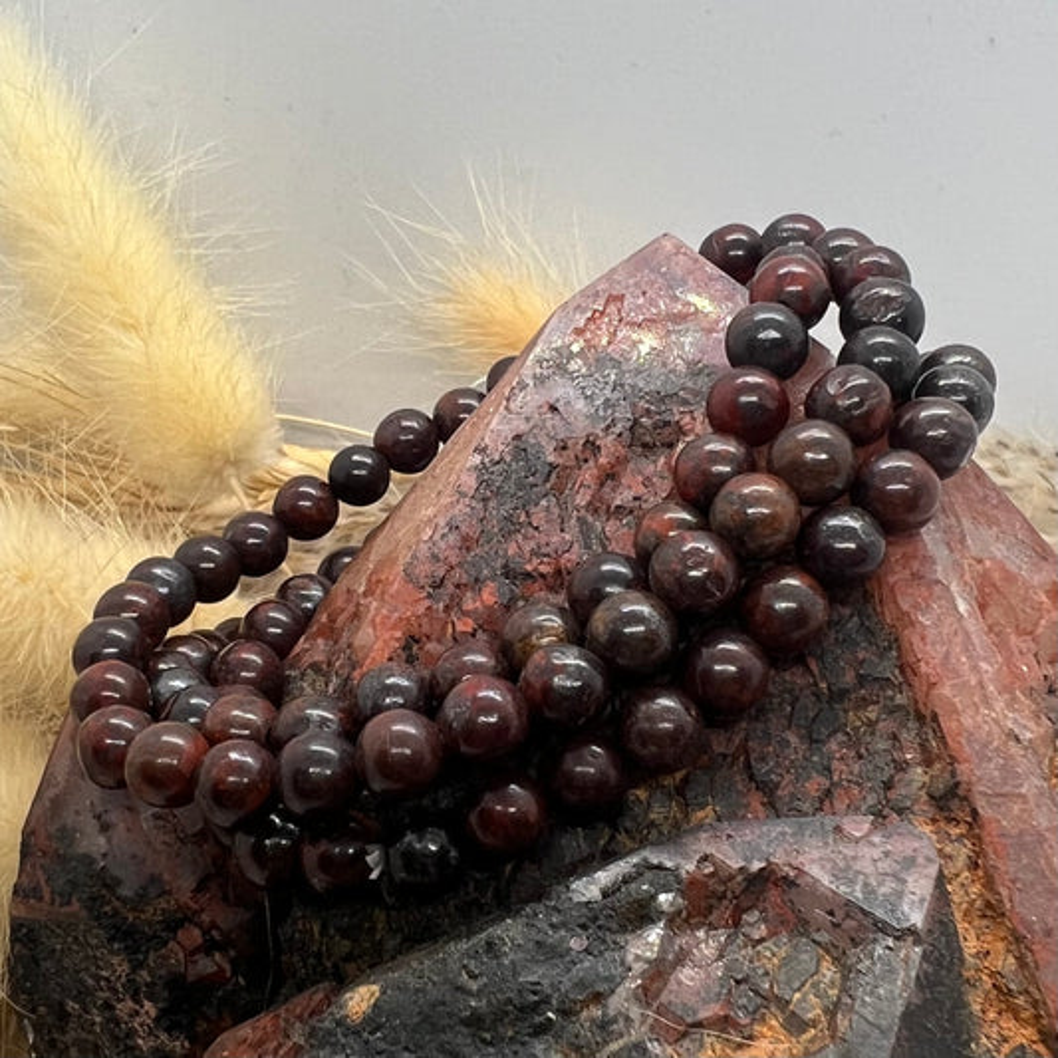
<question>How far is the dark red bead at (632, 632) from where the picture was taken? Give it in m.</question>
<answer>The depth is 0.163 m.</answer>
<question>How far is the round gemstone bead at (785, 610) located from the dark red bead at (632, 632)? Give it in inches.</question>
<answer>Looks like 0.4 in.</answer>
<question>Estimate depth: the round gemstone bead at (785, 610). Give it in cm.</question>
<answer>16.4 cm, roughly.</answer>
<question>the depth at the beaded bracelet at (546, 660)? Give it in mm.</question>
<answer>It's roughly 163 mm from the lens.</answer>
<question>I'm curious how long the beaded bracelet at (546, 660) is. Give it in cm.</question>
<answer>Estimated 6.7 cm.</answer>
